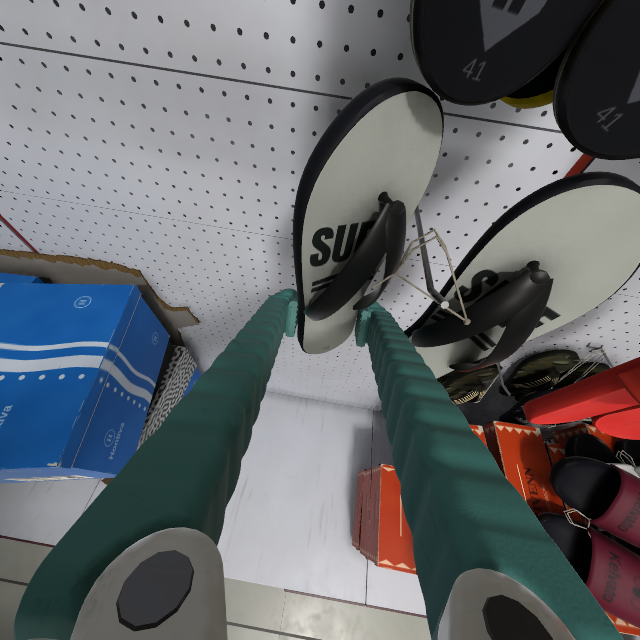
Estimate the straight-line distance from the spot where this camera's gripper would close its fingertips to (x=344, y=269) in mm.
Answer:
120

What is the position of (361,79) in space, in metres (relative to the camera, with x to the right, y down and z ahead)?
(0.042, -0.245, 0.277)

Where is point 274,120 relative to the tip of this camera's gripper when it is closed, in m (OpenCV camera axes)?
(-0.062, -0.229, 0.016)

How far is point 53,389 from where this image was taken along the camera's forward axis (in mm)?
416

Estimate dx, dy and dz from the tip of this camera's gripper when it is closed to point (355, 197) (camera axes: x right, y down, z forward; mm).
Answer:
(14, -74, -129)

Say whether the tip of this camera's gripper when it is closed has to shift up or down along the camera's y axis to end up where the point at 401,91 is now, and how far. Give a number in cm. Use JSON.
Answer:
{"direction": "up", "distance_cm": 10.9}

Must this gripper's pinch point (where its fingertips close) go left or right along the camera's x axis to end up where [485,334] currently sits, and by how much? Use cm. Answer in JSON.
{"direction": "right", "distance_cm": 13.5}

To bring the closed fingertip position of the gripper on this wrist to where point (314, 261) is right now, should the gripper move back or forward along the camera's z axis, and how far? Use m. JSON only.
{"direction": "back", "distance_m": 0.099}

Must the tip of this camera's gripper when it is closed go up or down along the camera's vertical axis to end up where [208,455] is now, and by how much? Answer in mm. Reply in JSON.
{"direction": "down", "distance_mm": 38}

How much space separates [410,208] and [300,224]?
0.086 metres

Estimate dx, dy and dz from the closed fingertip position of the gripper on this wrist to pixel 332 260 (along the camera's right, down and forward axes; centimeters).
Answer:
(0.1, -4.2, -9.2)

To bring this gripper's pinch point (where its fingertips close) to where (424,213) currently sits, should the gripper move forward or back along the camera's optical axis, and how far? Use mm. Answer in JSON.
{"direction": "forward", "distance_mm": 82}

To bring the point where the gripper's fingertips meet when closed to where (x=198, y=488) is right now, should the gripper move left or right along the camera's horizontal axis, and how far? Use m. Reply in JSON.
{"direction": "left", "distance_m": 0.036}

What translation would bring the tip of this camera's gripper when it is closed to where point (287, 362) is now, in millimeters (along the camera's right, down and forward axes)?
(-111, 138, 556)

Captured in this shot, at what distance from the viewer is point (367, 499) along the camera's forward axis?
79.1 cm

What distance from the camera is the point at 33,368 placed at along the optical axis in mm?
431

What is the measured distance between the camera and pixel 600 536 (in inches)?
17.66

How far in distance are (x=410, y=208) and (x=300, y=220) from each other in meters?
0.086

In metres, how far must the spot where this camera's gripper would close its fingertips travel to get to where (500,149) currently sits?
0.272

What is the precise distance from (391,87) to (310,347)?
0.762ft
